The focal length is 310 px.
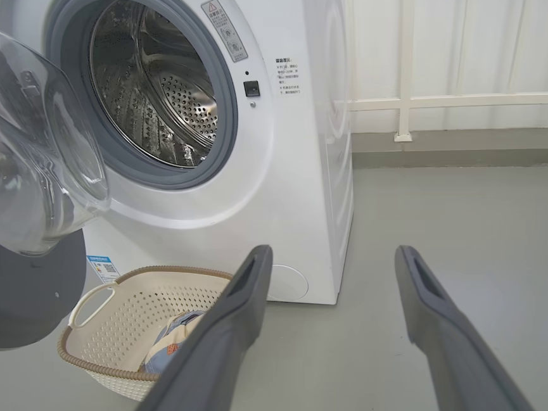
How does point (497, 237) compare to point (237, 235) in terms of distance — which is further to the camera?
point (497, 237)

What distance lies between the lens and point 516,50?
93.9 cm

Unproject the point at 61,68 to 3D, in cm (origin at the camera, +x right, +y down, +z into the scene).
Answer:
(-33.6, -21.9, 54.2)

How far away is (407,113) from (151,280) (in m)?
1.02

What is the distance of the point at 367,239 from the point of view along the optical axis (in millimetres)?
827

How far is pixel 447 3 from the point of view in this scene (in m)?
0.96

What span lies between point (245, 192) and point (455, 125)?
1.08 meters

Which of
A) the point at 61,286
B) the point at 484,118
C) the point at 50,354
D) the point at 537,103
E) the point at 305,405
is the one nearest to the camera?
the point at 61,286

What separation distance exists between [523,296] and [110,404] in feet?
2.65

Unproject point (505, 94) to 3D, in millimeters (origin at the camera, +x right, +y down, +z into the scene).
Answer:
(832, -406, 1016)

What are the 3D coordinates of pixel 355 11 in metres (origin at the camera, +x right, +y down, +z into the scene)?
(0.281, -0.677, 1.052)

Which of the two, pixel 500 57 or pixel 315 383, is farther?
pixel 500 57

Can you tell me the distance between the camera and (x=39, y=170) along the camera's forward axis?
1.205 feet

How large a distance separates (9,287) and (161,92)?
0.63 metres

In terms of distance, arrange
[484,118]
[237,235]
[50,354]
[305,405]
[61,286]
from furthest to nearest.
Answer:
[484,118] → [50,354] → [237,235] → [305,405] → [61,286]

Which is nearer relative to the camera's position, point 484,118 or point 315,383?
point 315,383

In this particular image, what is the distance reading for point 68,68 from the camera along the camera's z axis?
1.826 ft

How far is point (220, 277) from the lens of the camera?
2.032 feet

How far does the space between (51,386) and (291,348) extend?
463 mm

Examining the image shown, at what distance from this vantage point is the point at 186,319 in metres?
0.59

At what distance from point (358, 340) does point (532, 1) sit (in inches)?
46.11

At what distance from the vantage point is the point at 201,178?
1.890 ft

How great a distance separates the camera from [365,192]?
3.415 feet
